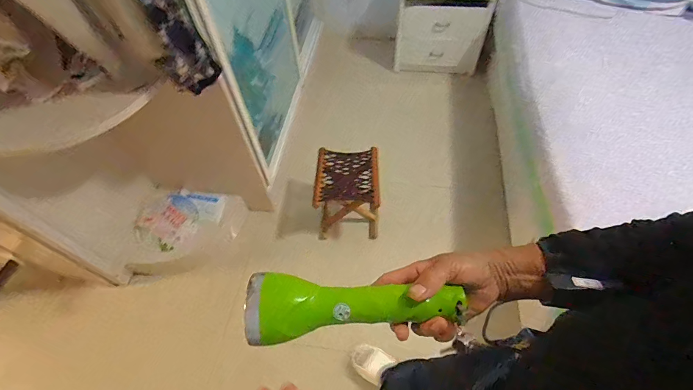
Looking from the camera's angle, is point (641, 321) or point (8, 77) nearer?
point (641, 321)

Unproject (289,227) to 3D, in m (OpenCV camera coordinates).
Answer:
(-0.270, 0.152, 1.581)

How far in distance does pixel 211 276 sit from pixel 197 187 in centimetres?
40.1

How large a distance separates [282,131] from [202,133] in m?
0.337

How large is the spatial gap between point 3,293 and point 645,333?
78.04 inches

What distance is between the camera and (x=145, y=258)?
4.272 ft

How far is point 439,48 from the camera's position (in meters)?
1.853

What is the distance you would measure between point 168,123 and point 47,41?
0.553 m

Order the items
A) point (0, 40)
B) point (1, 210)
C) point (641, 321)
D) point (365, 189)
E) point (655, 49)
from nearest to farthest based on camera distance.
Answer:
point (641, 321)
point (0, 40)
point (1, 210)
point (365, 189)
point (655, 49)

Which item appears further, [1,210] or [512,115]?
[512,115]

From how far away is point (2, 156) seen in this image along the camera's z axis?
0.861m

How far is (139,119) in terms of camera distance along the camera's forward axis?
1284mm

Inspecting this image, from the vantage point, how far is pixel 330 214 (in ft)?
4.648

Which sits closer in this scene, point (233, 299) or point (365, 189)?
point (365, 189)

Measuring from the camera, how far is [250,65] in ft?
3.989

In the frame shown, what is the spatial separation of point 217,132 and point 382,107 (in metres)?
1.199

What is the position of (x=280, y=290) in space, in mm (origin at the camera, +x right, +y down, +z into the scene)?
(-70, 101, 356)

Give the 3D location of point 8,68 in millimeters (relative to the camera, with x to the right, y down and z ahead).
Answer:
(-800, -298, 796)

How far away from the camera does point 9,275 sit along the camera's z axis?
4.478 ft

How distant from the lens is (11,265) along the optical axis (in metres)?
1.363

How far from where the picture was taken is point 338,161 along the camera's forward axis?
1361 millimetres

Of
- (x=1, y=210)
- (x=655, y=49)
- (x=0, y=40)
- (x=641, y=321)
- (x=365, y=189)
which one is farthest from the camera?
(x=655, y=49)

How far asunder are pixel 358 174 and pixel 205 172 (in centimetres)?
70.3
